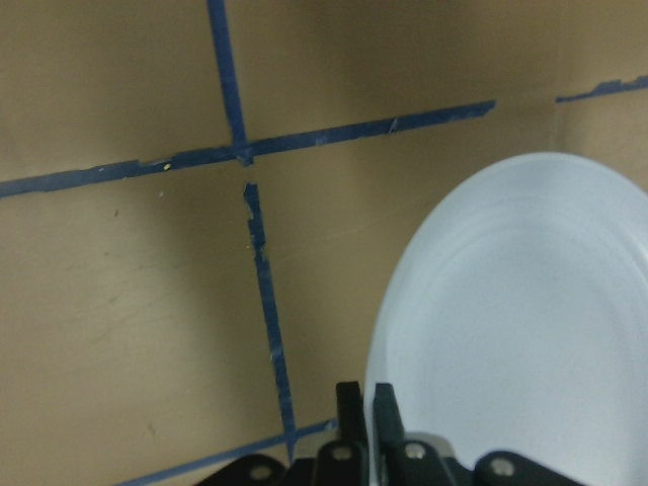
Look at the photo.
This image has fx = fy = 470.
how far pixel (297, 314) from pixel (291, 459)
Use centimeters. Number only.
14.2
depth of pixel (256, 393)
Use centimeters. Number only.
37.6
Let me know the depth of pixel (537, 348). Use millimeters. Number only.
223
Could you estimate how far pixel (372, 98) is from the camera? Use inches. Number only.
12.6
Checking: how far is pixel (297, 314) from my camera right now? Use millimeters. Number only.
362
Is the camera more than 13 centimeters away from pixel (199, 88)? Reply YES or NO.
YES
